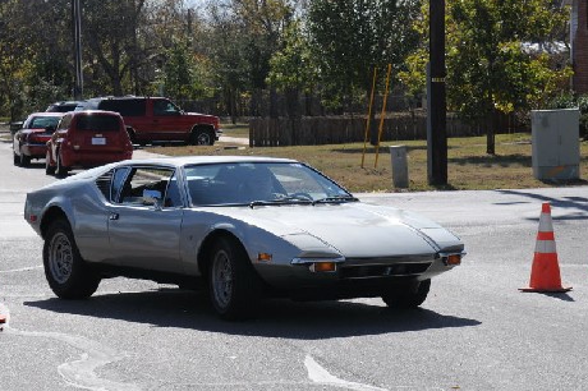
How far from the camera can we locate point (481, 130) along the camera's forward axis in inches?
2280

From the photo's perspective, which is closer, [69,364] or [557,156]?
[69,364]

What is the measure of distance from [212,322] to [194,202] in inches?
44.0

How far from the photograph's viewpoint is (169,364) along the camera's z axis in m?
9.34

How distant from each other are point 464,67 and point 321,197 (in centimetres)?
2775

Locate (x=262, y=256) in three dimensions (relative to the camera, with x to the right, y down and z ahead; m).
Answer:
(-0.24, 0.46, 10.67)

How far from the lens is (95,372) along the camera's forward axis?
29.9ft

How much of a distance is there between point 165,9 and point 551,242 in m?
68.5

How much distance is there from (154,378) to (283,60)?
208 ft

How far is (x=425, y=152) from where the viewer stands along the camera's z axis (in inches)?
1708

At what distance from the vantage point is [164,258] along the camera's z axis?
11780mm

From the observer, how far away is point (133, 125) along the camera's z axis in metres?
49.9

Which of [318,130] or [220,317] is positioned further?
[318,130]

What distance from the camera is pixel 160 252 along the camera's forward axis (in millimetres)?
11811

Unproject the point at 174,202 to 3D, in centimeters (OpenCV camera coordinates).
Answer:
(-101, 6, 1188)

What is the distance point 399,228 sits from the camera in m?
11.2

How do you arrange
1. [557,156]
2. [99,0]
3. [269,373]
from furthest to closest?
[99,0] → [557,156] → [269,373]

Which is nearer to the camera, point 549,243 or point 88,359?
point 88,359

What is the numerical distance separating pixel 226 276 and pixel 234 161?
1.57 metres

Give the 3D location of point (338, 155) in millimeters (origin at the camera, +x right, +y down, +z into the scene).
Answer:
(1337, -1221, 42778)

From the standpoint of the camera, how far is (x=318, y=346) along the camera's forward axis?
9.97 m

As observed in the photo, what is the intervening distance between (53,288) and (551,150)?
736 inches

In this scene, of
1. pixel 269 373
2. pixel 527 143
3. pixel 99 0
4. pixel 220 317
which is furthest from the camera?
pixel 99 0
